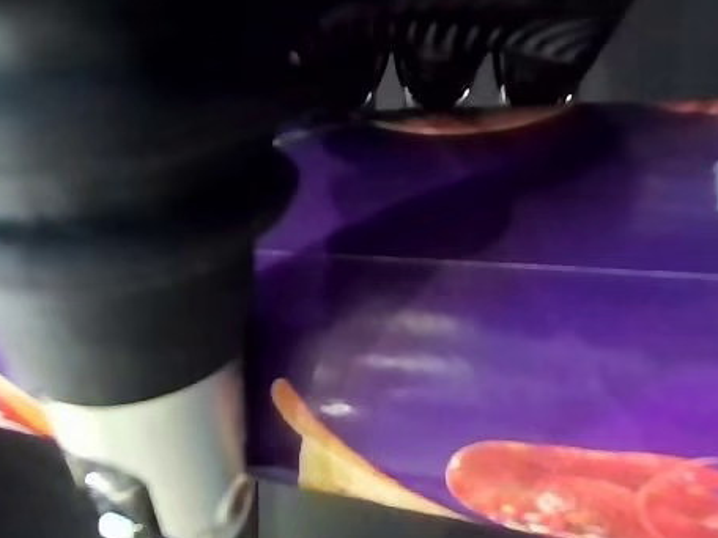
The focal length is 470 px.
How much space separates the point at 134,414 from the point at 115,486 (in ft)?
0.050

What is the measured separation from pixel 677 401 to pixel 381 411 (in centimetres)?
4.1

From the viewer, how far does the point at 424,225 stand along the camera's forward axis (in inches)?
2.97

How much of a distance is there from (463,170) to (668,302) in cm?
3.6

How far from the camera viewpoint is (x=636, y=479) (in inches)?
2.63

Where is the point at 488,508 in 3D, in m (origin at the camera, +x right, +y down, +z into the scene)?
(0.021, 0.038, 0.074)

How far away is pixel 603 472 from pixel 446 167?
5.3cm

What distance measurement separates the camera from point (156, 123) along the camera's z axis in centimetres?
4.6

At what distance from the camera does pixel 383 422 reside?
7.5 cm

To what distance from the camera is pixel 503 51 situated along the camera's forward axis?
8.6cm

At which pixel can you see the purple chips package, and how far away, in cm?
(578, 320), 6.7 cm

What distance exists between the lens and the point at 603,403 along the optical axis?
2.60 inches

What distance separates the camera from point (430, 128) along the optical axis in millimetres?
87

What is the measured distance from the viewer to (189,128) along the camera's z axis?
0.048 m

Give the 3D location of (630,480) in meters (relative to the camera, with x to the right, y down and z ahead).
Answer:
(0.039, 0.030, 0.067)
